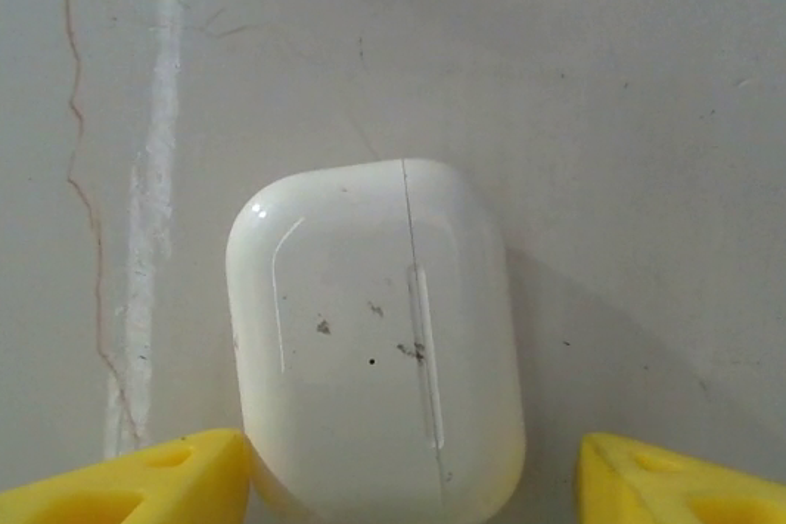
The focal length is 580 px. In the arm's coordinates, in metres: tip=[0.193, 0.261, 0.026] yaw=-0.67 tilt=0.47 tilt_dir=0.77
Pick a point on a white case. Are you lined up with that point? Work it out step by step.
White case: pixel (367, 269)
Spot straight below the gripper: (410, 459)
Gap right in the image: about -0.007 m
Gap up in the image: about 0.031 m
Image right, in the arm's axes = (cos(yaw), sin(yaw)) = (cos(-0.67), sin(-0.67)) = (0.784, -0.621)
Image up, in the arm's axes = (-sin(yaw), cos(yaw)) = (0.621, 0.784)
Move = gap right * image right + gap up * image up = -0.007 * (0.784, -0.621) + 0.031 * (0.621, 0.784) = (0.014, 0.029) m
Target = tip + move = (0.193, 0.261) + (0.014, 0.029) = (0.207, 0.290) m
Distance to move = sqrt(0.014^2 + 0.029^2) = 0.032 m
Lined up (within 0.02 m)? 0.032 >= 0.02, so no
